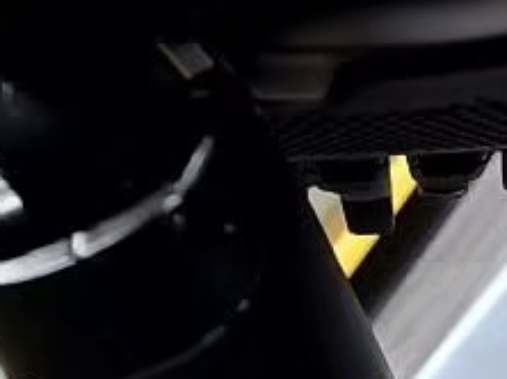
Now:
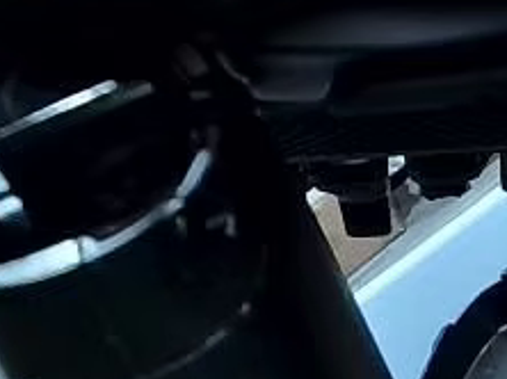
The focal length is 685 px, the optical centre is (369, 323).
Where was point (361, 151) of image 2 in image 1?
on the gripper
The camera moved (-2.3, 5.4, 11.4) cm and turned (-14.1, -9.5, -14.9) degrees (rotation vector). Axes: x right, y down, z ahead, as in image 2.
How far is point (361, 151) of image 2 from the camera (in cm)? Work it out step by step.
Same point in image 1: it moves with the camera, so can't triangulate
Depth ≈ 7.6 cm
